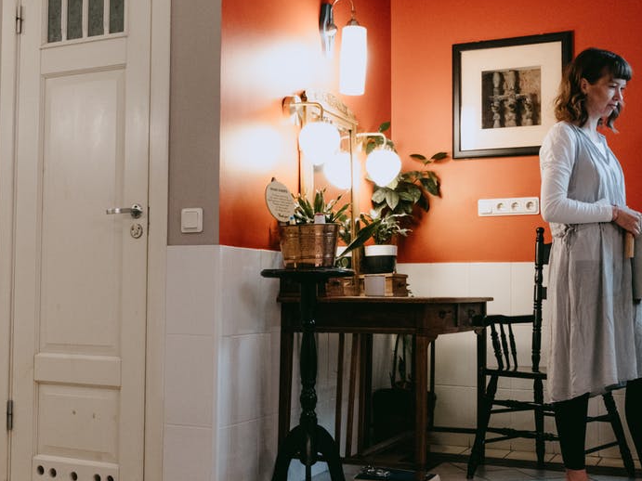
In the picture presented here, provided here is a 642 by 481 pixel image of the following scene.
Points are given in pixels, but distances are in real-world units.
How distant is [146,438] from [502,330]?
1748 millimetres

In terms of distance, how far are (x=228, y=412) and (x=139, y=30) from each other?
1510 millimetres

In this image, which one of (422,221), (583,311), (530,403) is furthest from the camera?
(422,221)

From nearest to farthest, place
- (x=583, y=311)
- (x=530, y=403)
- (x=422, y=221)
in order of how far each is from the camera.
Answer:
(x=583, y=311), (x=530, y=403), (x=422, y=221)

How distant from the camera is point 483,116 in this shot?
4.44 metres

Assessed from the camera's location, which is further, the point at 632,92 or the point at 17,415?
the point at 632,92

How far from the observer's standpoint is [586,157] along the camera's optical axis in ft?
10.0

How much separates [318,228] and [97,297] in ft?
2.99

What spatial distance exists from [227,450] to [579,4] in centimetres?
297

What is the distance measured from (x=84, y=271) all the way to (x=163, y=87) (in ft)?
2.60

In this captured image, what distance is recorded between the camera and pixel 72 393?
3167 mm

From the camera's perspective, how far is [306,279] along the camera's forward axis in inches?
114

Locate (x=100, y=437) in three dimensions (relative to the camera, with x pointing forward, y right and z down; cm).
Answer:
(310, -86, 77)

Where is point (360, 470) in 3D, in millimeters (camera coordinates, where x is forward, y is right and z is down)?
(3741, 182, 1074)

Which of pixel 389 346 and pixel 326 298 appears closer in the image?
pixel 326 298

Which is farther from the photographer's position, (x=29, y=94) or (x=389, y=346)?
(x=389, y=346)

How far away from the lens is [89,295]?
10.4 feet

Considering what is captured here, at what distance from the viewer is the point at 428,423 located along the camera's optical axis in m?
4.20

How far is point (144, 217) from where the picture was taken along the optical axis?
3070 millimetres

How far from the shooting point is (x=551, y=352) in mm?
3023

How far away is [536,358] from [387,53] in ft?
6.60

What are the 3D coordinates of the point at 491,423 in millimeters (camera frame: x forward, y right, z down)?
(4250, 904, 971)

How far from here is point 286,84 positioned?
359 cm
